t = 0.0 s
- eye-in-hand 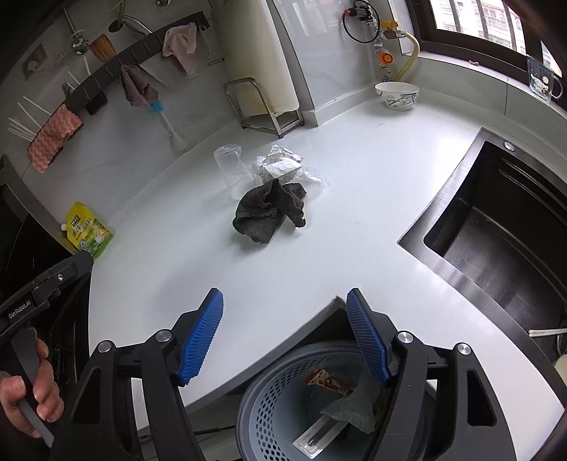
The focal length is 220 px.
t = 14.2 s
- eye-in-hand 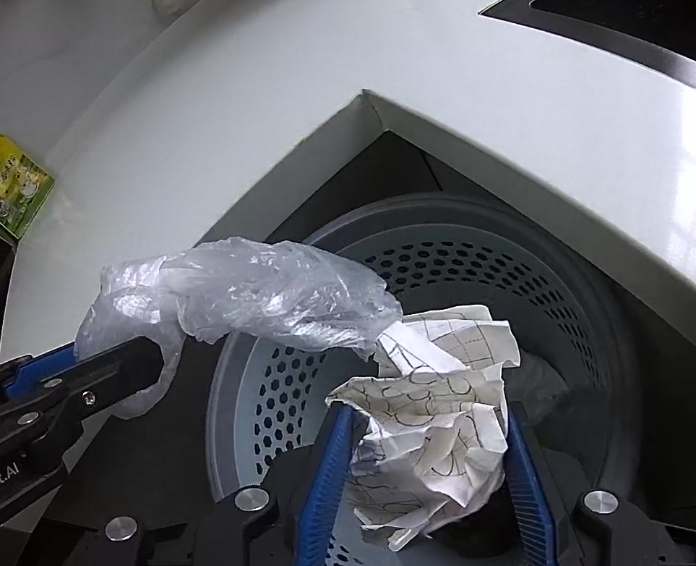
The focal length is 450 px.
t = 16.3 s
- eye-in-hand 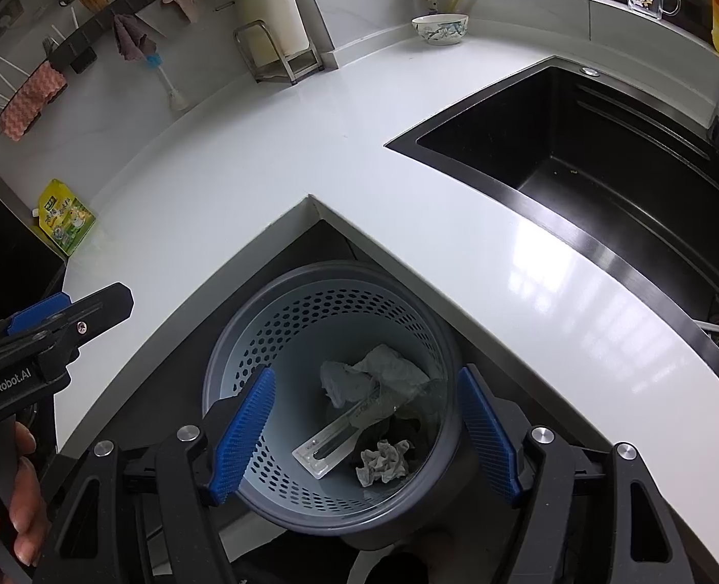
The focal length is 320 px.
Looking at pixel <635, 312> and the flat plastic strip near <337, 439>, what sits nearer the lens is pixel <635, 312>.
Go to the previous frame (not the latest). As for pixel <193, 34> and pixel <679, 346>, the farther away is pixel <193, 34>.
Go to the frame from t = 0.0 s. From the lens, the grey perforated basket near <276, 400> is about 30.0 cm away.
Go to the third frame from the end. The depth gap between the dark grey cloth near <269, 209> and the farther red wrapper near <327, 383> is 5.1 cm.
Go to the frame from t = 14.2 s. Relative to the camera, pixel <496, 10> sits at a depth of 24.6 cm.
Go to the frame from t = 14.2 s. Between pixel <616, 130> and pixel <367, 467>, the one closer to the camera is pixel <367, 467>.
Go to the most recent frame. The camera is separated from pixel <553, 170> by 48.5 cm.
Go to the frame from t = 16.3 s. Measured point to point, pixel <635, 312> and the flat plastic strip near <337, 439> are 38.9 cm apart.
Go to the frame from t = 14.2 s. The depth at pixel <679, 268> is 11.8 cm.
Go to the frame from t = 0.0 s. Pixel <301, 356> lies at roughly 25.7 cm from the camera.
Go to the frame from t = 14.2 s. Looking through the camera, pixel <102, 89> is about 64.7 cm away.
